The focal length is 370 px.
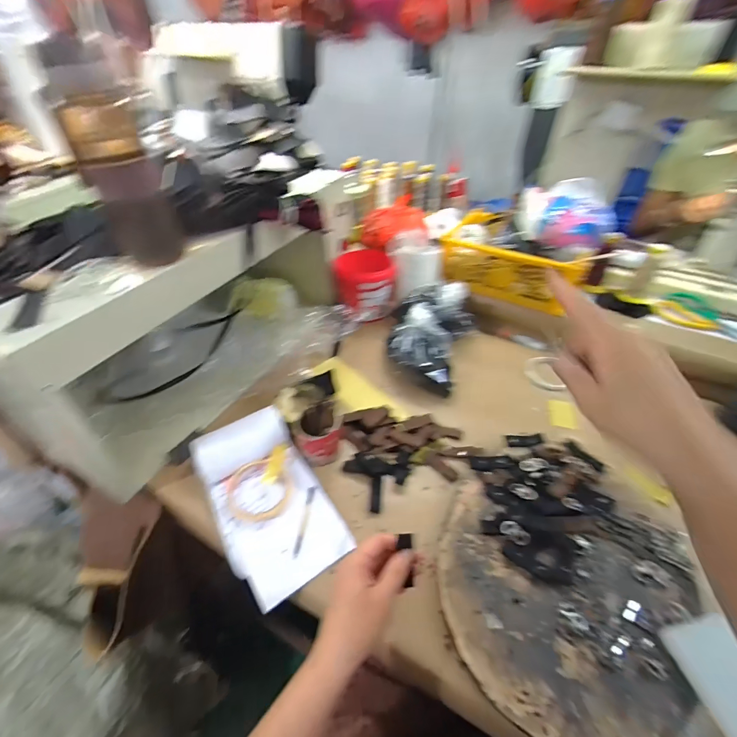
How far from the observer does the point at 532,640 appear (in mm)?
407

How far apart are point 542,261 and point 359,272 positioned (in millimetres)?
378

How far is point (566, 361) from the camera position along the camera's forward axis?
0.982 ft

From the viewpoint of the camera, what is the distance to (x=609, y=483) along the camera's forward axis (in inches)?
21.72

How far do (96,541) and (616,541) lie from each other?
0.79 meters

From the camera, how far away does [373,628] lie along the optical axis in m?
0.34

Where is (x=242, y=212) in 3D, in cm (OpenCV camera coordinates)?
(-19.4, -24.2, 57.7)

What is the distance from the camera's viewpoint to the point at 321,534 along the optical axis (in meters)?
0.50

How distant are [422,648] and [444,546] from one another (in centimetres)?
11.1

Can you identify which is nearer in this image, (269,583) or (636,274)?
(269,583)

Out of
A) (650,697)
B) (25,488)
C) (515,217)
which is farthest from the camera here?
(25,488)

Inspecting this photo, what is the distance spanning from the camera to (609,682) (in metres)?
0.38

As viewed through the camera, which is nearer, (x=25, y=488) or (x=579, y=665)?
(x=579, y=665)

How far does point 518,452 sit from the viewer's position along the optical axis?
56.9 cm

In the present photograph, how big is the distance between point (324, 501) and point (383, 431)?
0.15 metres

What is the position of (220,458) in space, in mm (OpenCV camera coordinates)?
(-217, 131, 547)

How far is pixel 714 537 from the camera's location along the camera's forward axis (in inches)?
9.44

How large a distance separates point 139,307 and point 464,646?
557mm

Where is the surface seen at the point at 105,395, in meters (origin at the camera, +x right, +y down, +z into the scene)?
(-0.494, 0.050, 0.700)

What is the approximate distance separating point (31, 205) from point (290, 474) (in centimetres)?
81.4

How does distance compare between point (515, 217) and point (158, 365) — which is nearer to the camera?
point (158, 365)

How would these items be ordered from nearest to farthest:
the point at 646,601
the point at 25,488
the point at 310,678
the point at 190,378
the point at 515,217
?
1. the point at 310,678
2. the point at 646,601
3. the point at 190,378
4. the point at 515,217
5. the point at 25,488

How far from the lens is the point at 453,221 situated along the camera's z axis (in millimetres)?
975
